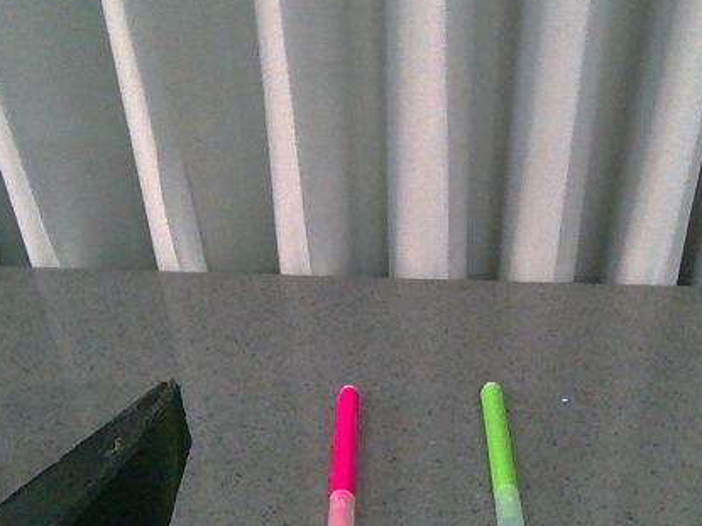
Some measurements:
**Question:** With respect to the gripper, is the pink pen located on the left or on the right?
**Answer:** Left

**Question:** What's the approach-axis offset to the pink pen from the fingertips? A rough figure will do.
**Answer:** Approximately 25 cm

